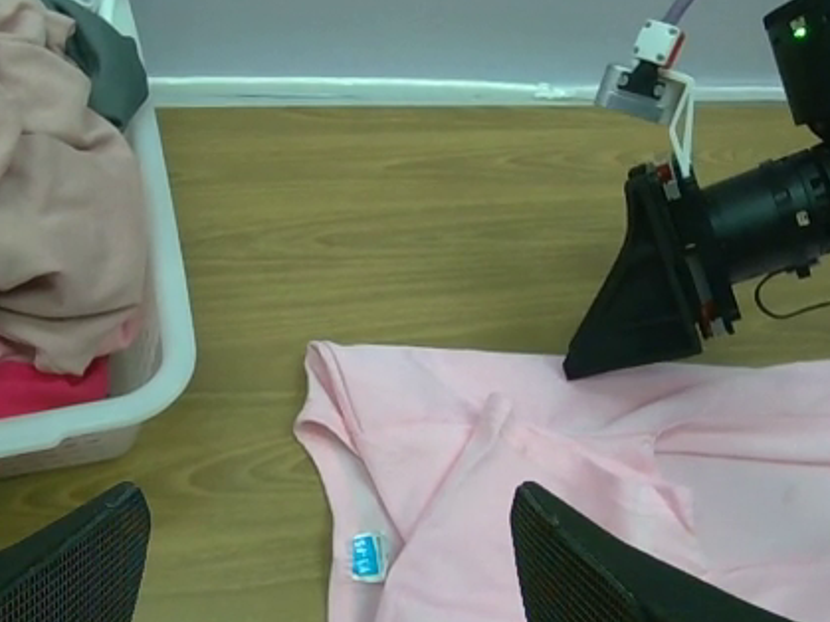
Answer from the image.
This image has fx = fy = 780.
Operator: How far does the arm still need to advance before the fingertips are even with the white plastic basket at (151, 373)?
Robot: 15.8cm
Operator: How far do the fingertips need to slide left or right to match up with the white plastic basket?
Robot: left: 8.8cm
